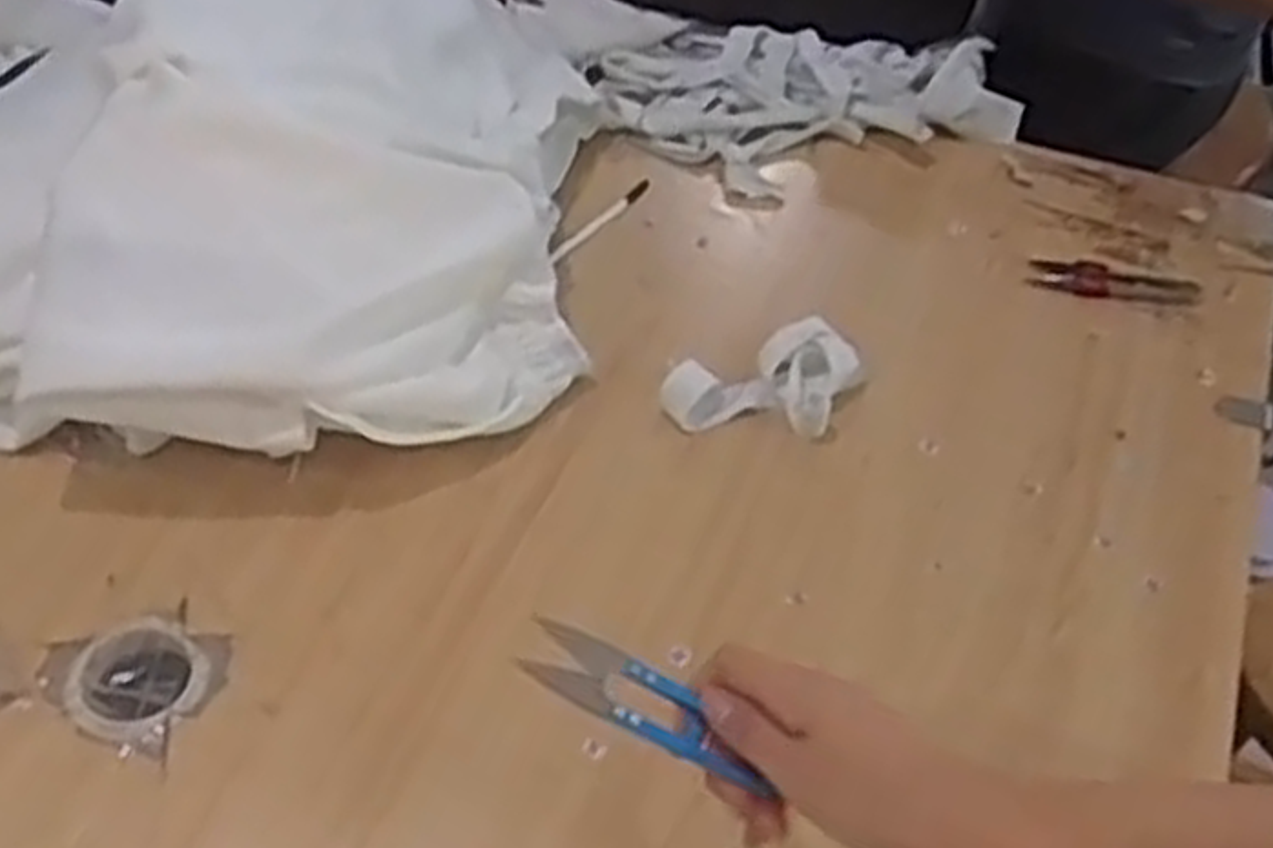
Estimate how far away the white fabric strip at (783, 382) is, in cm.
81.6
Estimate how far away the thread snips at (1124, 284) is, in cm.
89.8
